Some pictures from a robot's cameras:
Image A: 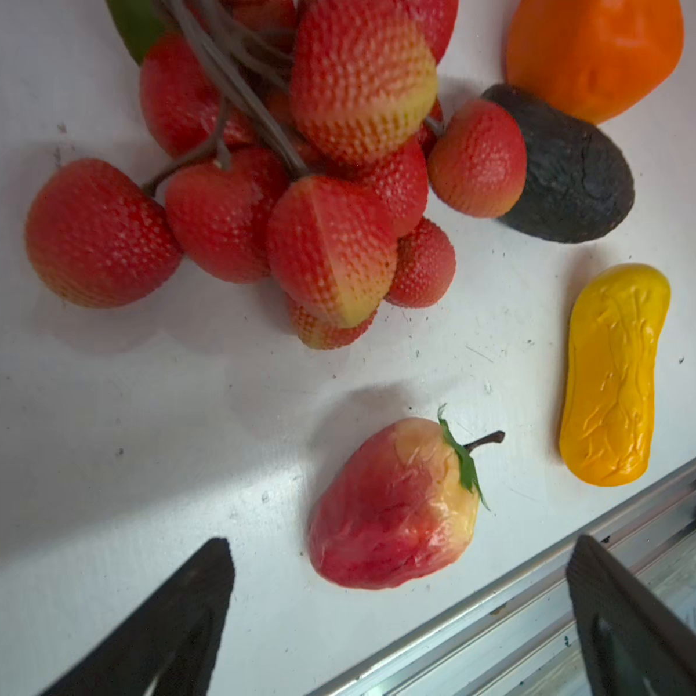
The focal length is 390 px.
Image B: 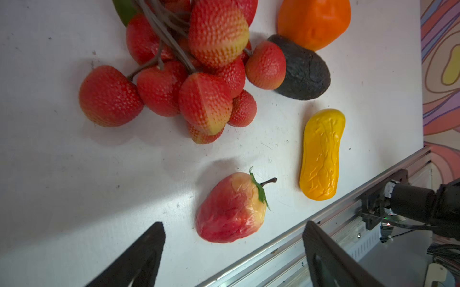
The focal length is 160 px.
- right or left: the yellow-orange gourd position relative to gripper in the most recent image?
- right
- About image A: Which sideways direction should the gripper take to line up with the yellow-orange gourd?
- right
